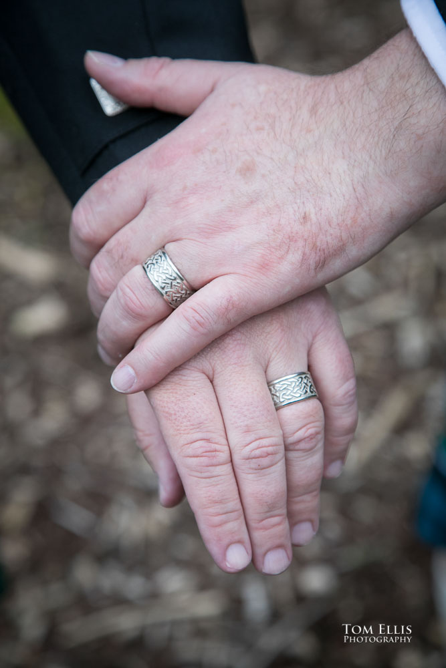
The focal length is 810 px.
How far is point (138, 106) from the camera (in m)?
0.342
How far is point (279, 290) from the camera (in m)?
0.314
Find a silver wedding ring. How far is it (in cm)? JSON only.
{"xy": [167, 278], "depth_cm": 31.5}
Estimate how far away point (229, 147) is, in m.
0.318
